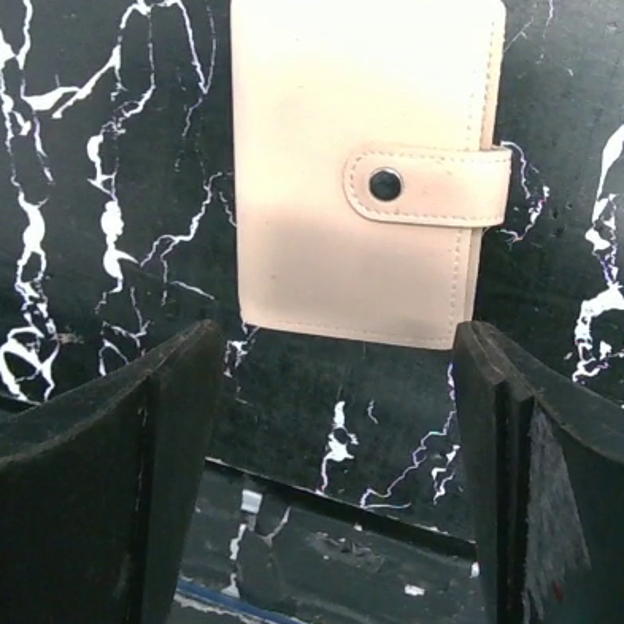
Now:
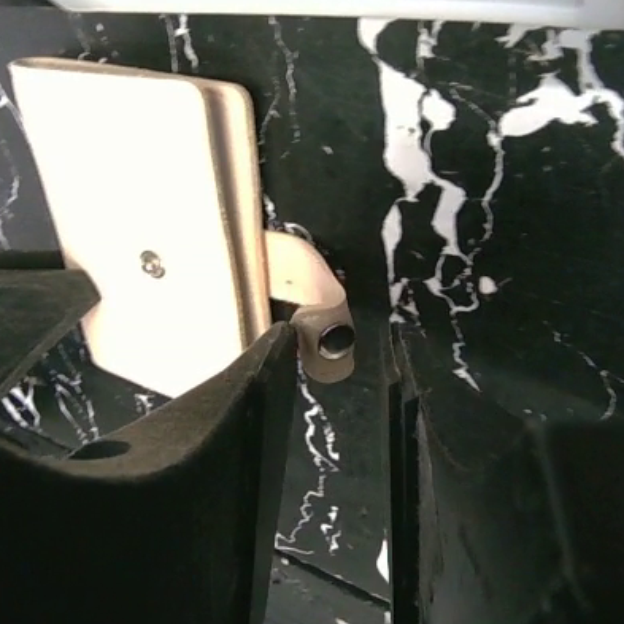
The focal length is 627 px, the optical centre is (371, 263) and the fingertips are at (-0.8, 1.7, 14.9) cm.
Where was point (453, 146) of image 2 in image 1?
out of view
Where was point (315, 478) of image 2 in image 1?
[444, 414]
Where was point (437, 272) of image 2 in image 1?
out of view
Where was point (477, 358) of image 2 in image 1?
out of view
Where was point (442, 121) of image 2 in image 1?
out of view
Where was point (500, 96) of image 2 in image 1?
out of view
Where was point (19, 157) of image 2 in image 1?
[165, 64]
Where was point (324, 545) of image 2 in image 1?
[429, 493]
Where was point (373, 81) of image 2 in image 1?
out of view
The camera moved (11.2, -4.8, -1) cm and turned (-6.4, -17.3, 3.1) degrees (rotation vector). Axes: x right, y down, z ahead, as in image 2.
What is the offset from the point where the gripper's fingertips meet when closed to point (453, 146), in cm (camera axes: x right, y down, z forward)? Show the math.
Match in image 1: out of view, so can't triangulate
Estimated depth ≈ 13.9 cm
Right of the camera = (x - centre x) · depth / focal length = (453 - 371) · 13.9 / 627 = 1.8 cm
Down from the camera = (y - centre y) · depth / focal length = (146 - 263) · 13.9 / 627 = -2.6 cm
Offset = (right, down, depth) - fingertips = (1.8, -2.6, 13.9) - (-0.8, 1.7, 14.9) = (2.6, -4.3, -1.0) cm
Between the fingers? no
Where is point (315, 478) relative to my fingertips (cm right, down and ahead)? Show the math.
Match in image 1: (444, 414)
Lens distortion: small
Without the rotation = (444, 414) rotated by (6.4, 17.3, -3.1) degrees = (653, 341)
Shift in x = 653 - 315 = 338 px
Pixels from centre = 653 - 371 = 282 px
Depth = (focal length · move right - pixels from centre · move ahead) / shift = (627 · 11.2 - 282 · (-1)) / 338 = (7022.4 - (-282)) / 338 = 7304.4 / 338 = 21.6 cm
Right of the camera = (x - centre x) · depth / focal length = (315 - 371) · 21.6 / 627 = -1.9 cm
Down from the camera = (y - centre y) · depth / focal length = (478 - 263) · 21.6 / 627 = 7.4 cm
Offset = (right, down, depth) - fingertips = (-1.9, 7.4, 21.6) - (-0.8, 1.7, 14.9) = (-1.1, 5.7, 6.7) cm
Between the fingers? no
